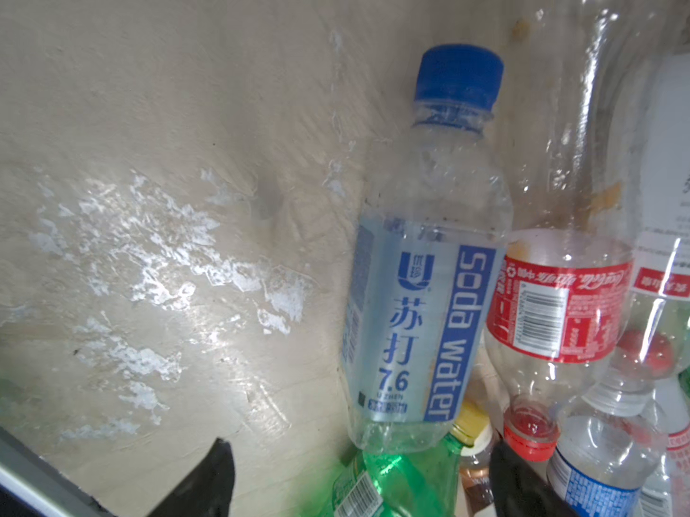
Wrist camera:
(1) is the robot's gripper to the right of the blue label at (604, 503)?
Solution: No
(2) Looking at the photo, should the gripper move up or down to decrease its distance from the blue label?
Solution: Down
